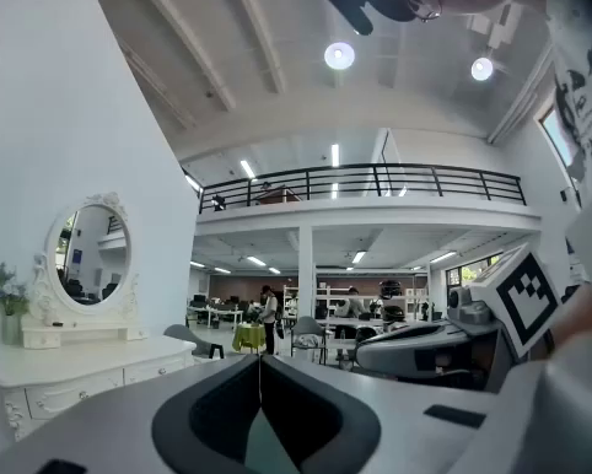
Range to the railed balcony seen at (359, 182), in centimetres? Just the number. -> 376.6
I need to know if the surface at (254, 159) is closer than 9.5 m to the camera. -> Yes.
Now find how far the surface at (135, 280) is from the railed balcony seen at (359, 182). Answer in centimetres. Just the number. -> 391.6
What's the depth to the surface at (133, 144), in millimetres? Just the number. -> 940
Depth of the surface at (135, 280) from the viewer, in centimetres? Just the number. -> 89.9
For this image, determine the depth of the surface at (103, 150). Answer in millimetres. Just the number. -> 716
